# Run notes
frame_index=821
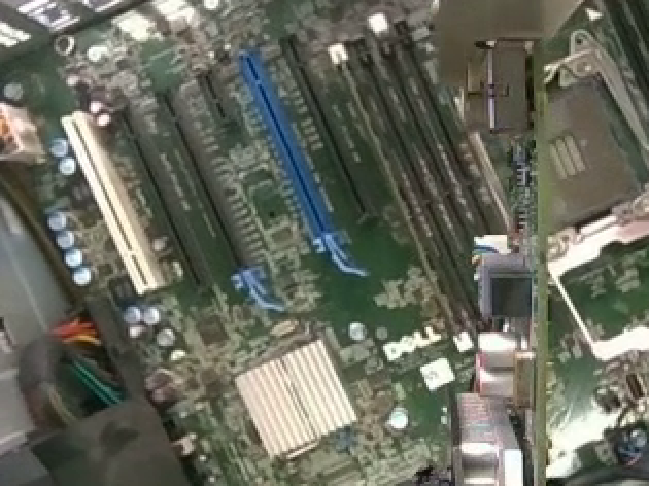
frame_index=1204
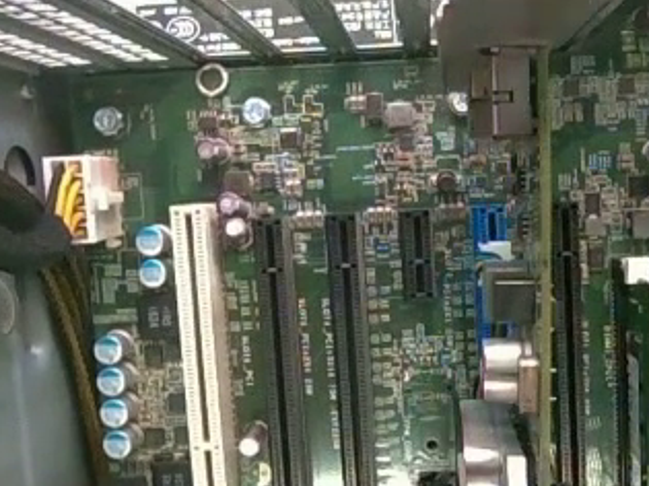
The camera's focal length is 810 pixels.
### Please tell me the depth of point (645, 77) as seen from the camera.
22.0 cm.

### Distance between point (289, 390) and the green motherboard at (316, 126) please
7.6 cm.

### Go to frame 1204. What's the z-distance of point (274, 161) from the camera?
23.7 cm.

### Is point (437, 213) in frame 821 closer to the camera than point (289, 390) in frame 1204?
No.

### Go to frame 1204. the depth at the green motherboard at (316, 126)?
23.5 cm.

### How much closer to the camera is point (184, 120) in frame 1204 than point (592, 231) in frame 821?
11.8 cm.

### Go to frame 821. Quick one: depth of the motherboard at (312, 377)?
37.3 cm.

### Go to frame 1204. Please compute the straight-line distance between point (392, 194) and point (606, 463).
10.1 cm.

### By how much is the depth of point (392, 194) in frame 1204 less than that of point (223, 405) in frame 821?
15.4 cm.

